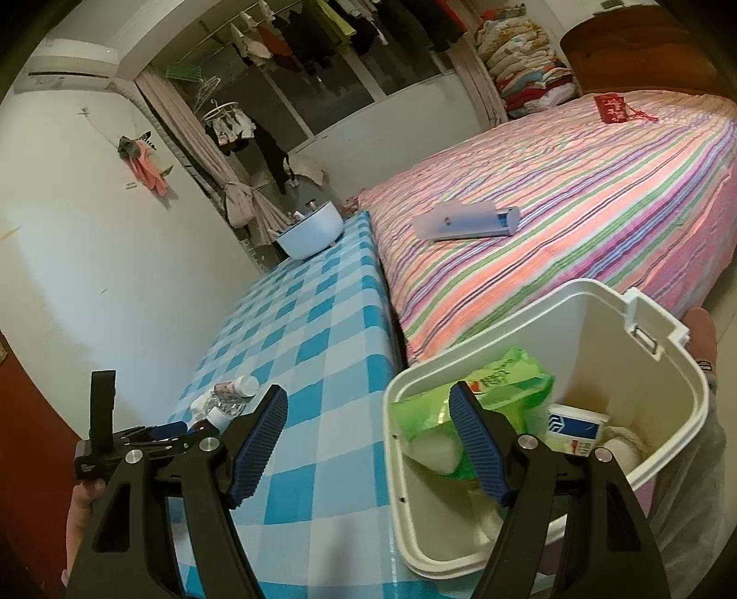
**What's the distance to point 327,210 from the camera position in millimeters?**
821

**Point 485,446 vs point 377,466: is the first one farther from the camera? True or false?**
false

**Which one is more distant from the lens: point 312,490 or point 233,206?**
point 233,206

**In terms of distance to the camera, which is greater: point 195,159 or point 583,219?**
point 195,159

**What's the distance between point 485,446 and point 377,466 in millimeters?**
131

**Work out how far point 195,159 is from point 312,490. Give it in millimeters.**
2014

